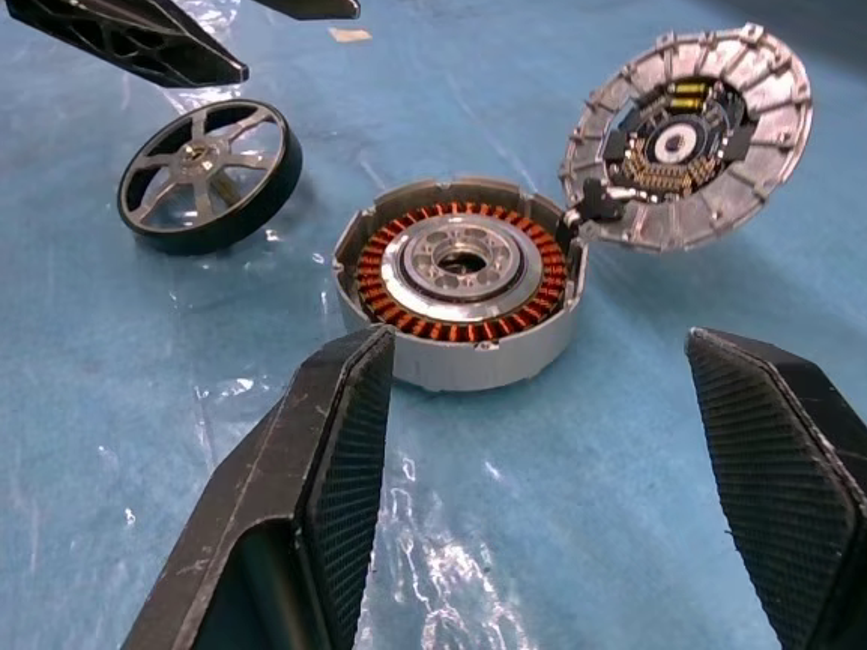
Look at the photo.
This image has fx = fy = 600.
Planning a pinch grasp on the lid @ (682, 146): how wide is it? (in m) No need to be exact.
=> ~0.09 m
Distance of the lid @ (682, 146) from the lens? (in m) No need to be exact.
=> ~0.21 m
